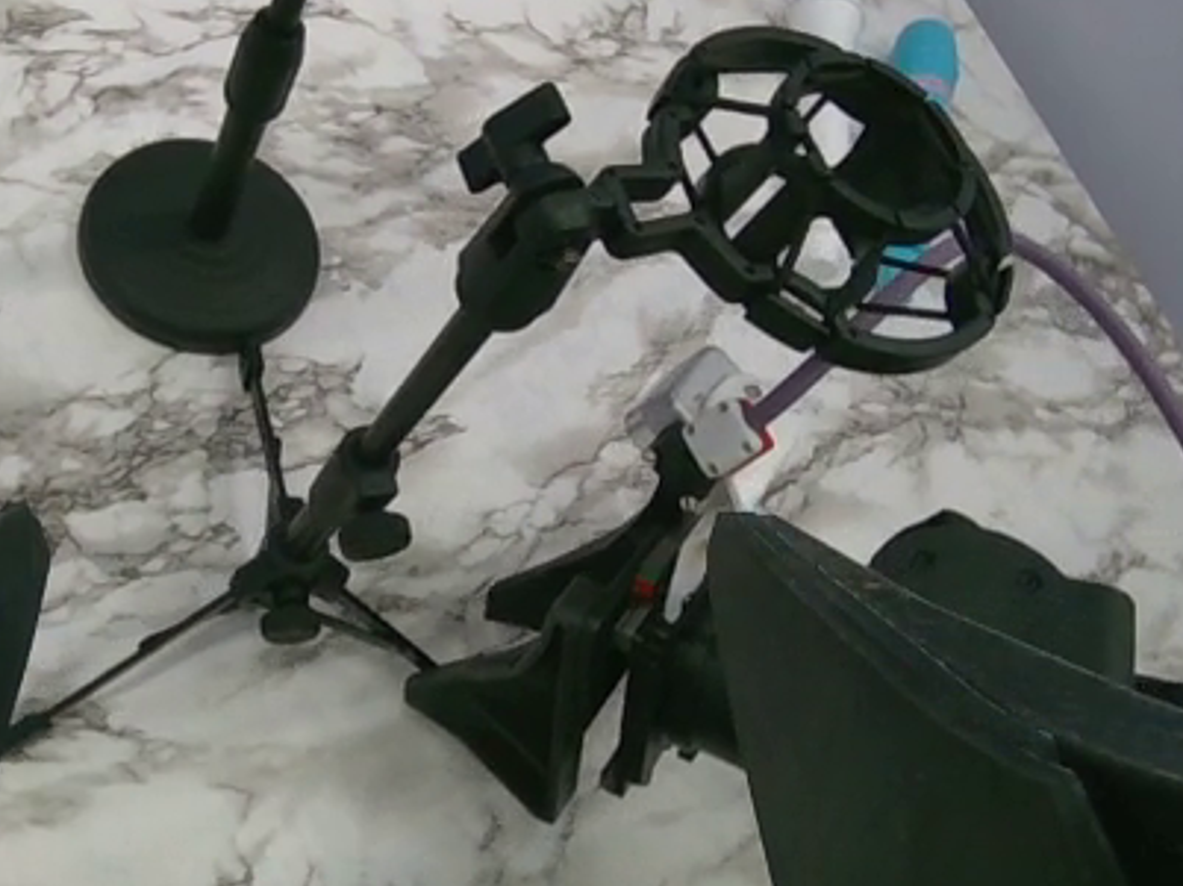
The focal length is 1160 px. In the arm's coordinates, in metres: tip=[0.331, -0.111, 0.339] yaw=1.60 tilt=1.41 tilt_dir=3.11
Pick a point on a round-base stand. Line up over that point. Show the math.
Round-base stand: pixel (225, 295)
Going straight down, the gripper lands at: (100, 877)
Offset right in the image ~ 0.018 m
Offset up in the image ~ 0.241 m
Image right, in the arm's axes = (cos(yaw), sin(yaw)) = (cos(1.60), sin(1.60)) = (-0.029, 1.000)
Image up, in the arm's axes = (-sin(yaw), cos(yaw)) = (-1.000, -0.029)
Move = offset right * image right + offset up * image up = 0.018 * (-0.029, 1.000) + 0.241 * (-1.000, -0.029) = (-0.242, 0.011) m
Goal = tip + move = (0.331, -0.111) + (-0.242, 0.011) = (0.089, -0.100) m
Length of the move = sqrt((-0.242)**2 + 0.011**2) = 0.242 m
Lined up already (within 0.02 m)? 0.242 >= 0.02, so no
